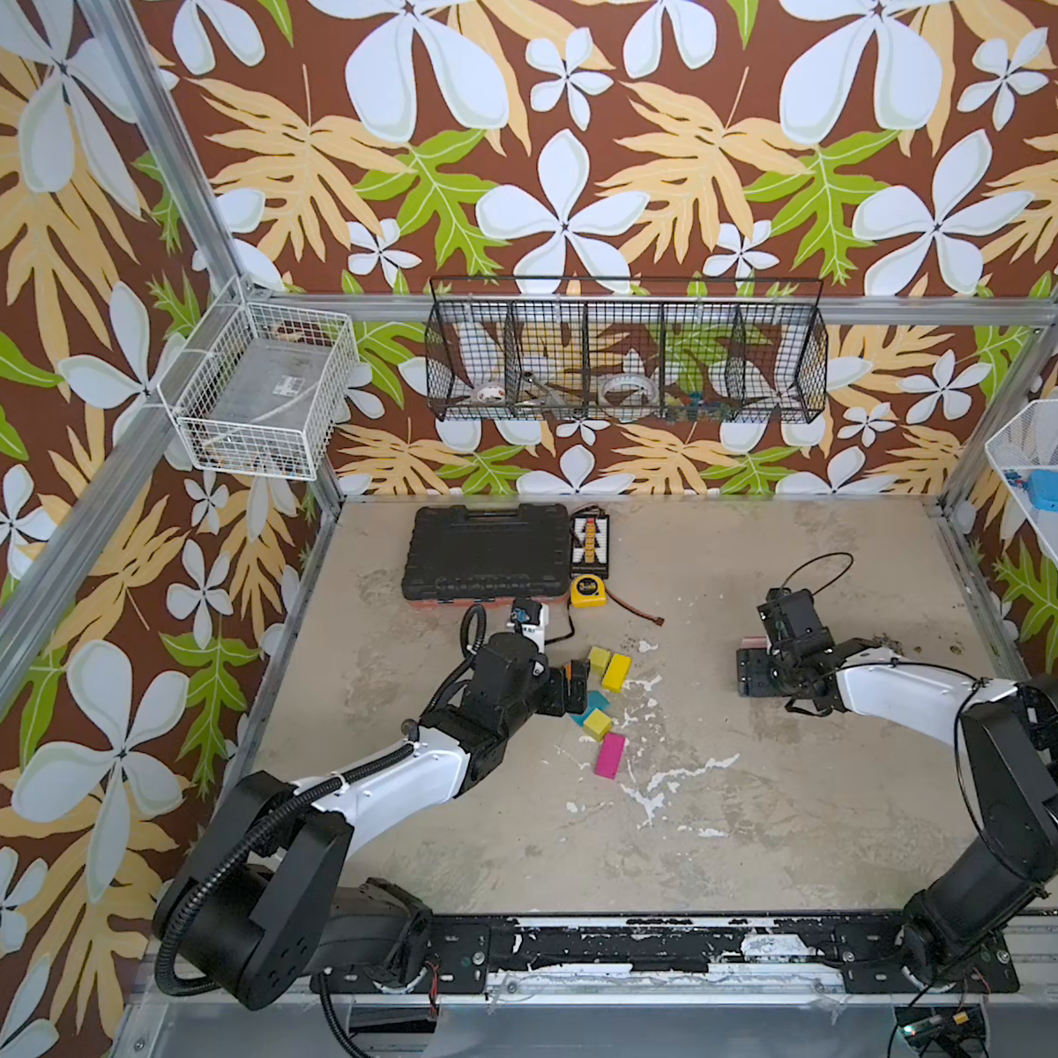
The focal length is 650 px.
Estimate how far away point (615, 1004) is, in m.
0.734
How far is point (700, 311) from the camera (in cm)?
93.2
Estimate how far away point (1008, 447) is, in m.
1.107
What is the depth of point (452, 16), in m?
0.697
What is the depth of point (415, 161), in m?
0.809
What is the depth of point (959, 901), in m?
0.612
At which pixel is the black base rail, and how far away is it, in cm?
(846, 954), 75.5 cm
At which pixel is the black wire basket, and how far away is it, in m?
(541, 348), 1.007 m
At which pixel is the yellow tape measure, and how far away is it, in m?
(587, 590), 1.068 m
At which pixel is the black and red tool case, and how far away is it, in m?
(458, 555), 1.097 m
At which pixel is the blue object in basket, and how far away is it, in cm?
(1050, 491), 87.5 cm
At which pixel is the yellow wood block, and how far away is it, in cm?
(614, 681), 97.6 cm
